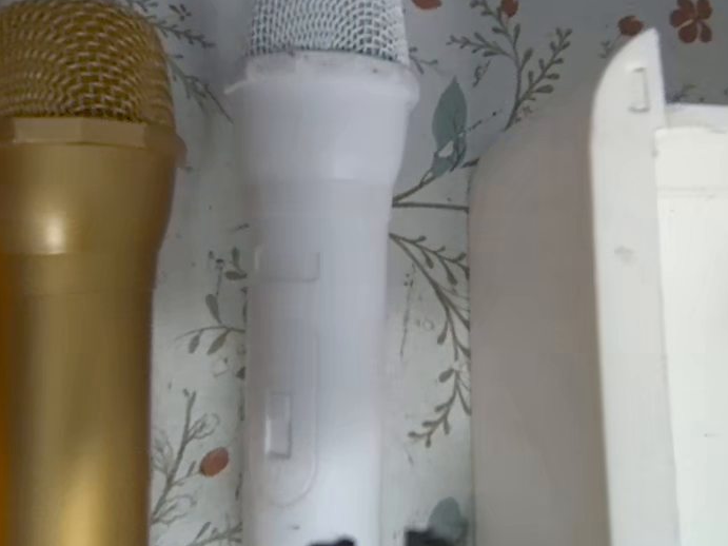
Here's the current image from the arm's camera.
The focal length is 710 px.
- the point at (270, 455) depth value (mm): 173
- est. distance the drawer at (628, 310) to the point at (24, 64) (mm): 133
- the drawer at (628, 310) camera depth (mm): 135
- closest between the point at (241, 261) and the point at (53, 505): point at (53, 505)
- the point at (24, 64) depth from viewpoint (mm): 149
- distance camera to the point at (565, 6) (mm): 221
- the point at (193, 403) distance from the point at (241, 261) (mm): 37
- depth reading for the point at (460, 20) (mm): 214
